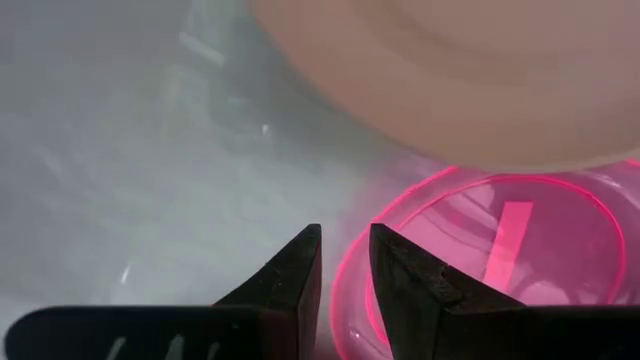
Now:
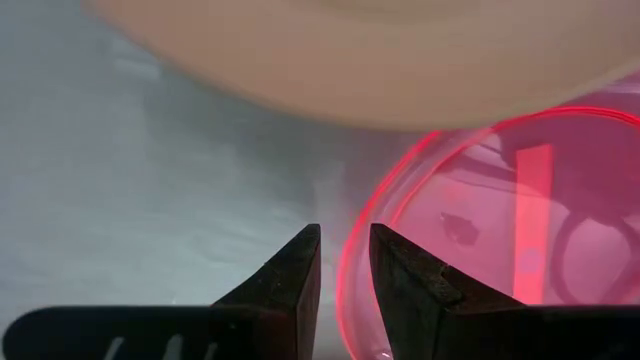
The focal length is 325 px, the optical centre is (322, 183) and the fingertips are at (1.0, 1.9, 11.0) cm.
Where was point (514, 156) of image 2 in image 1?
[502, 206]
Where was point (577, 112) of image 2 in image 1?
[559, 184]
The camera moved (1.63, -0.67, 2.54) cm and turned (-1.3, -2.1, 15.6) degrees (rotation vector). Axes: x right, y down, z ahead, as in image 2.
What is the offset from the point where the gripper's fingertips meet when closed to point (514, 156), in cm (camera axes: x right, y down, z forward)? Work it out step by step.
In image 1: (502, 206)
Lens distortion: small
Without the rotation = (502, 206) rotated by (1.3, 2.1, -15.6) degrees = (516, 147)
Shift in y = 147 - 156 = -9 px, too small to triangulate
Depth by eye ~ 12.3 cm
Right of the camera = (x - centre x) * depth / focal length = (514 - 322) * 12.3 / 325 = 7.3 cm
Down from the camera = (y - centre y) * depth / focal length = (156 - 183) * 12.3 / 325 = -1.0 cm
From the fingertips = (right, down, depth) - fingertips = (7.3, -1.0, 12.3) - (1.0, 1.9, 11.0) = (6.3, -2.9, 1.3) cm
Would closing now pinch that exact spot? no
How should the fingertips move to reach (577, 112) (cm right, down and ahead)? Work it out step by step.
In image 1: (559, 184)
Lens distortion: small
Without the rotation = (559, 184) rotated by (1.3, 2.1, -15.6) degrees = (568, 109)
Shift in x = 568 - 577 = -9 px, too small to triangulate
Depth by eye ~ 11.5 cm
Right of the camera ~ 9.2 cm
Down from the camera ~ -2.5 cm
From the fingertips = (right, down, depth) - fingertips = (9.2, -2.5, 11.5) - (1.0, 1.9, 11.0) = (8.2, -4.4, 0.5) cm
Would closing now pinch that exact spot? no
